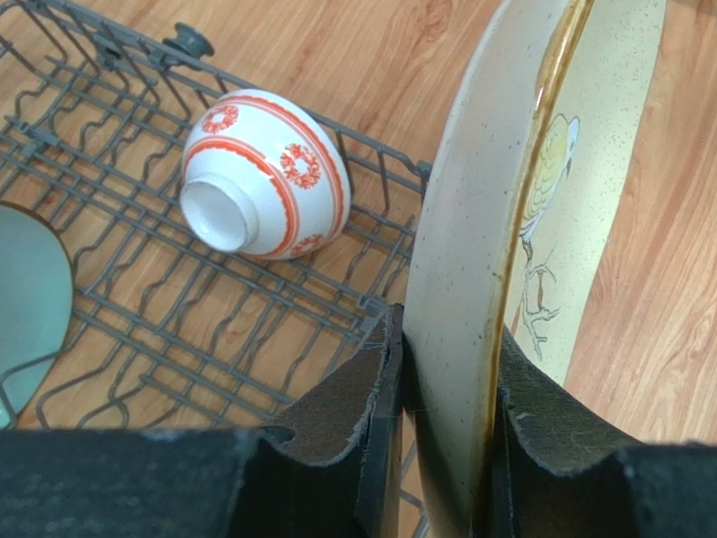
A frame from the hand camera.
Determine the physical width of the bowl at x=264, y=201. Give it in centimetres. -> 9.7cm
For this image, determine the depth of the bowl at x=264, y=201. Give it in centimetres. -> 34.3cm
